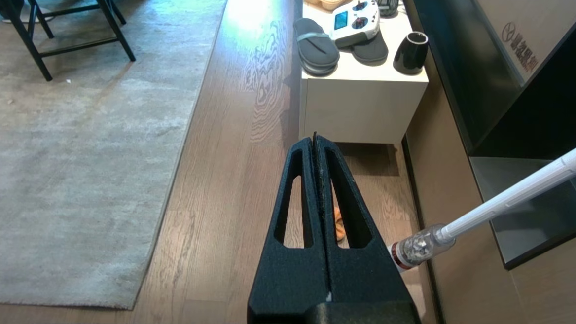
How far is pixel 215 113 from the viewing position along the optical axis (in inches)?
55.94

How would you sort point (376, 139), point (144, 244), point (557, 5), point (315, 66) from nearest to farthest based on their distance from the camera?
point (557, 5), point (315, 66), point (144, 244), point (376, 139)

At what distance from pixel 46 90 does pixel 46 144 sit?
361 mm

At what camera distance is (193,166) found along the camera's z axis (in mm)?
1255

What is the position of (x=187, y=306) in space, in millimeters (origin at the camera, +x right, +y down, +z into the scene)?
(-311, 440, 959)

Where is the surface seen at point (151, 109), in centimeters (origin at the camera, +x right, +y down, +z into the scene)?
(-62.6, -23.9, 142.6)

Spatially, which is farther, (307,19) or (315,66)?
(307,19)

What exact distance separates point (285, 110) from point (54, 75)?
1175 mm

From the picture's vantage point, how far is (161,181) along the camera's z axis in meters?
1.208

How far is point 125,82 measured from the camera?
152.8 centimetres

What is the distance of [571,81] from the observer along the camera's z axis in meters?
0.623

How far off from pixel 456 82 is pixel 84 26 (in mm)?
1968

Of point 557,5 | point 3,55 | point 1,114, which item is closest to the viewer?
point 557,5

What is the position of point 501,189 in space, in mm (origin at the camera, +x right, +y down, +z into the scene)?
(515, 66, 760)

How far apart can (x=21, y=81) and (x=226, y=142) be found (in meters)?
1.114

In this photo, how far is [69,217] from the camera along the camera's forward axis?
3.664 ft

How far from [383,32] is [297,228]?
0.763 meters

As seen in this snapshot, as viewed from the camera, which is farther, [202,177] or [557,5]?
[202,177]

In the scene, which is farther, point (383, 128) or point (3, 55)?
point (3, 55)

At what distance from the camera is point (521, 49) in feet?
2.226

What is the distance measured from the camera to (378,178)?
124.1 cm

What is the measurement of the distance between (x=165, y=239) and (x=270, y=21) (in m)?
1.394

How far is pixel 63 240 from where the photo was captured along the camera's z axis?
1.067m
